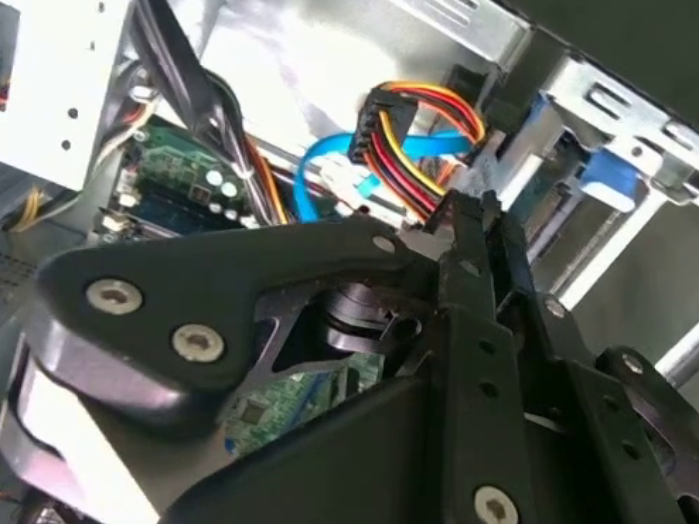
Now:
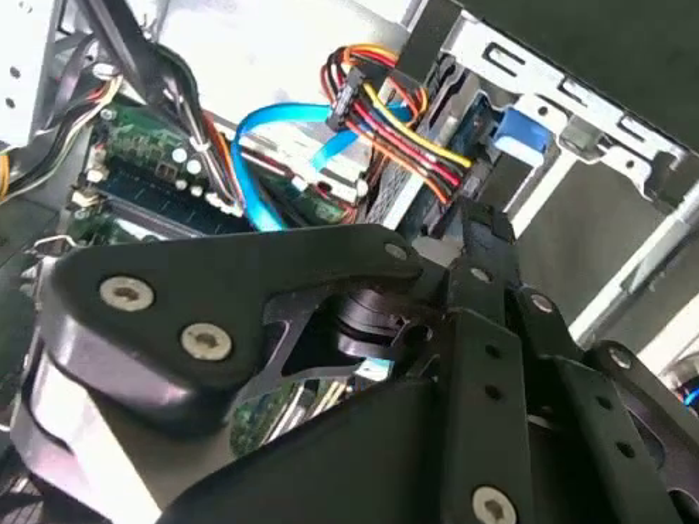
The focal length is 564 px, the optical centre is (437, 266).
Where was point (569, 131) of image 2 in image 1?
[659, 170]
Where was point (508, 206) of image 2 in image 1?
[587, 249]
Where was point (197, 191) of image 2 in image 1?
[231, 215]
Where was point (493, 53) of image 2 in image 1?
[595, 93]
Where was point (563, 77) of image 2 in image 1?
[668, 118]
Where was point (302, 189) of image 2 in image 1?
[346, 214]
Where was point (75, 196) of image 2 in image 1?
[106, 220]
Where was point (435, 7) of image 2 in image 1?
[537, 46]
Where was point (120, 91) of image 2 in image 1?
[156, 113]
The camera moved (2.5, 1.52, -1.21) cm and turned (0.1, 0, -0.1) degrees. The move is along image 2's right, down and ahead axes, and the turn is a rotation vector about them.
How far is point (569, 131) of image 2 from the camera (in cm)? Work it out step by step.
Same point in image 1: (659, 170)
Lens distortion: small
With the camera's turn undone = (659, 170) rotated by (-0.1, 0, 0.1) degrees = (659, 171)
Disparity in x = 659 - 569 = 90 px
Pixels from centre = 659 - 437 = 222 px
Depth = (focal length · move right - pixels from centre · move ahead) / disparity = (564 · 2.5 - 222 · (-1.21)) / 90 = (1410 - (-268.62)) / 90 = 1678.62 / 90 = 18.7 cm
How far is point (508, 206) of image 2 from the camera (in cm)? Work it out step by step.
Same point in image 1: (587, 249)
Lens distortion: small
With the camera's turn undone = (587, 249) rotated by (-0.1, 0, 0.1) degrees = (587, 250)
Disparity in x = 587 - 508 = 79 px
Pixels from centre = 587 - 437 = 150 px
Depth = (focal length · move right - pixels from centre · move ahead) / disparity = (564 · 2.5 - 150 · (-1.21)) / 79 = (1410 - (-181.5)) / 79 = 1591.5 / 79 = 20.1 cm
